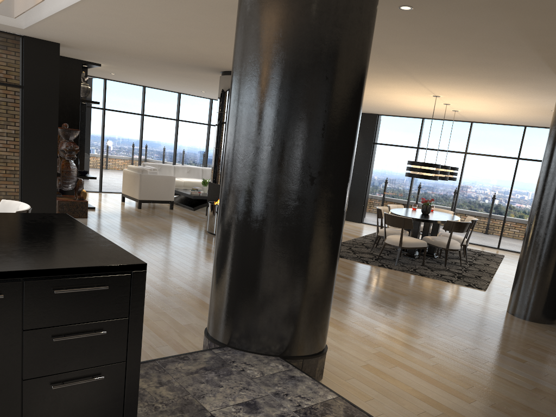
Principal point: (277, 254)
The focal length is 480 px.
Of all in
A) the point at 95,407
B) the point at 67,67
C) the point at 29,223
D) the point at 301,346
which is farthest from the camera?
the point at 67,67

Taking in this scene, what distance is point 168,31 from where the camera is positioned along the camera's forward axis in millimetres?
5422

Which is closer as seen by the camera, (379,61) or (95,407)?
(95,407)

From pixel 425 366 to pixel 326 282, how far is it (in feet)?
4.42

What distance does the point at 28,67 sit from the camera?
6.99 meters

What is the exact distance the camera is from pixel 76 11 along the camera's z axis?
16.3 ft

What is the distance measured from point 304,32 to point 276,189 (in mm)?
943

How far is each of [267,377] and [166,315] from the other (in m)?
1.71

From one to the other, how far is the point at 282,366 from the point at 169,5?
11.0ft

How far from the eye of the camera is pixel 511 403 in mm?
3516

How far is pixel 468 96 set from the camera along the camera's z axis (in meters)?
7.39

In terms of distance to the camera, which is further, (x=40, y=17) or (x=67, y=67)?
(x=67, y=67)

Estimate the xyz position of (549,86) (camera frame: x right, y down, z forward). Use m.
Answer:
(3.28, -2.04, 5.79)

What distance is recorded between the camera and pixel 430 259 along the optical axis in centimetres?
859

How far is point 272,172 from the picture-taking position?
9.94ft

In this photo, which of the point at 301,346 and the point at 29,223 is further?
the point at 301,346

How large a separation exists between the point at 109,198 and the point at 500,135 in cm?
895

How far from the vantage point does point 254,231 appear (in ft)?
10.3

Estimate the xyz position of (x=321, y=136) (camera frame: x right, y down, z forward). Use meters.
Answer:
(0.27, -0.73, 2.99)

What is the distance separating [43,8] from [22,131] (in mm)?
2198

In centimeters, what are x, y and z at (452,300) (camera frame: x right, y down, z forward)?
(221, 59, 610)

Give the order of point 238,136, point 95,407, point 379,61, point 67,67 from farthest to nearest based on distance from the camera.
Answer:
point 67,67
point 379,61
point 238,136
point 95,407

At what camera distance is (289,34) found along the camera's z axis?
2856 mm
